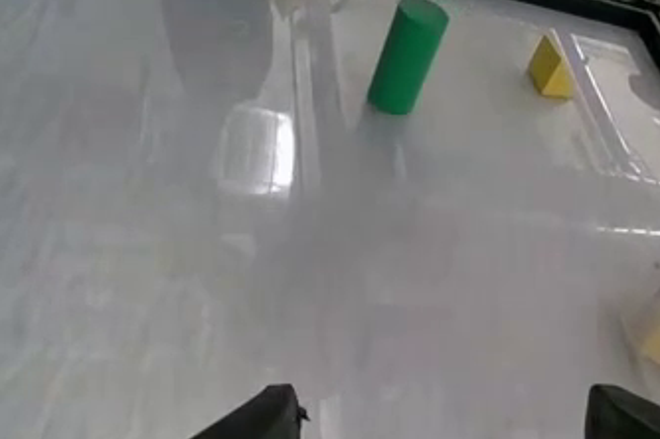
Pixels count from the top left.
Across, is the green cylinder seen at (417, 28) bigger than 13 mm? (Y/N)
Y

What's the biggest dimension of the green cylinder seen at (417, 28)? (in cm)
7 cm.

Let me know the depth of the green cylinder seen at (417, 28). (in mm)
Approximately 363 mm.

